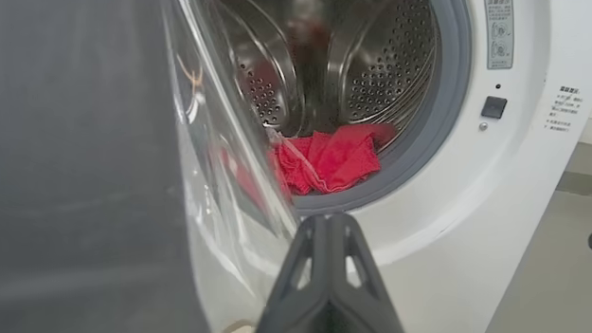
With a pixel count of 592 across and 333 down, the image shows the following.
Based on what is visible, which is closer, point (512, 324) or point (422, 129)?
point (422, 129)

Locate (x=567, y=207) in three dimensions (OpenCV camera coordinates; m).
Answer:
(0.740, 0.113, 1.202)

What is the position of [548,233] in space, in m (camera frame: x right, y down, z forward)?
(0.609, 0.163, 1.069)

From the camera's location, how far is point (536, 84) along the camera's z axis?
421 mm

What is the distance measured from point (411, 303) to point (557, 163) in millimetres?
237

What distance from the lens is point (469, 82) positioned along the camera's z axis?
43.9cm

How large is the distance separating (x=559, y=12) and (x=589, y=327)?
2.258 feet

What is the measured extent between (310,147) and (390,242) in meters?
0.15

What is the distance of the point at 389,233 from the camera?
0.53 m

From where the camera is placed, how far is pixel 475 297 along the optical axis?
0.55m

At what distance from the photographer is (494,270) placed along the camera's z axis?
0.53 metres

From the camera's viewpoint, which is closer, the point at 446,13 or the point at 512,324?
the point at 446,13

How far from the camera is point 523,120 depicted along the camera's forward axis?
0.44 metres

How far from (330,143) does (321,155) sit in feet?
0.07

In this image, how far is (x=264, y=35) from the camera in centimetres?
76.7

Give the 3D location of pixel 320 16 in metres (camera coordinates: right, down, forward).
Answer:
(0.042, -0.245, 0.746)

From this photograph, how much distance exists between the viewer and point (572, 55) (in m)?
0.40

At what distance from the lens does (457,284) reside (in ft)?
1.78

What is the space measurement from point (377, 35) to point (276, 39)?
173 millimetres

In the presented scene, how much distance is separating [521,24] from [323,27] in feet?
1.31
